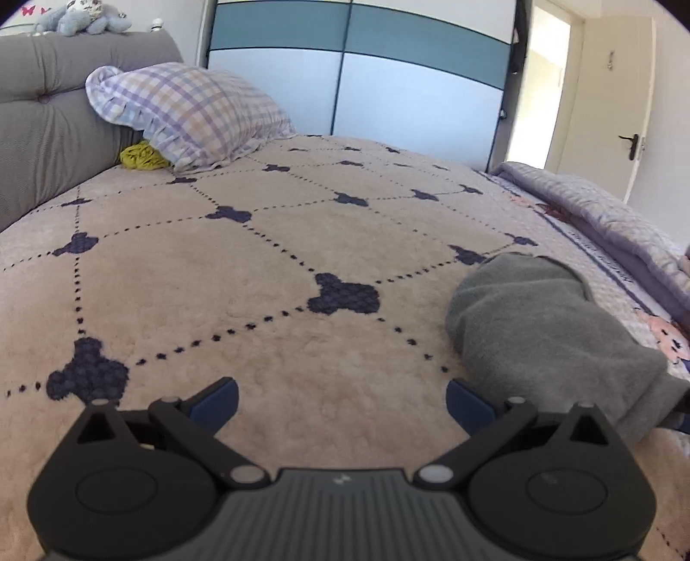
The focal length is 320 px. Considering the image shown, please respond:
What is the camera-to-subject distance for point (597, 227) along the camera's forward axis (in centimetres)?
58.5

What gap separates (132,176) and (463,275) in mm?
633

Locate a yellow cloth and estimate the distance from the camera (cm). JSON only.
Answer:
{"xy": [142, 156], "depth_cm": 55.9}

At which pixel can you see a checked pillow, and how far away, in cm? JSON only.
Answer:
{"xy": [190, 110], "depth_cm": 53.1}

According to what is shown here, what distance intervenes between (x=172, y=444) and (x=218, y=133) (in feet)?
2.23

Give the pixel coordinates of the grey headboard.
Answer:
[48, 125]

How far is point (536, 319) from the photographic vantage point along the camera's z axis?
0.613ft

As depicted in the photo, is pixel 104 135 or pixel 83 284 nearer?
pixel 83 284

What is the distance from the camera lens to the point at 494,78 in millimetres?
1256

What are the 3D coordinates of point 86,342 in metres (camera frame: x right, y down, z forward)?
(-0.175, 0.027, 0.170)

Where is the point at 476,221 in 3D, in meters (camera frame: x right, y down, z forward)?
(0.244, -0.149, 0.539)

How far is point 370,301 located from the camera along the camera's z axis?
0.26m

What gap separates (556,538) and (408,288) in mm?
262

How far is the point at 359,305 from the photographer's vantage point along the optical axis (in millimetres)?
256

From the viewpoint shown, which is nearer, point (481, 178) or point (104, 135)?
point (104, 135)

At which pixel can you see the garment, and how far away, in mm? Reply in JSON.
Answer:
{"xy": [544, 328], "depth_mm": 179}

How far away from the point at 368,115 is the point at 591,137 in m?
1.66

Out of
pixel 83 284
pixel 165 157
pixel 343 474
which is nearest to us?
pixel 343 474

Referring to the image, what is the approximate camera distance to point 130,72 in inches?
18.88

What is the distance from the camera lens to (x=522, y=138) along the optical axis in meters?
2.10

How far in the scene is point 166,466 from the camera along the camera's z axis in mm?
56
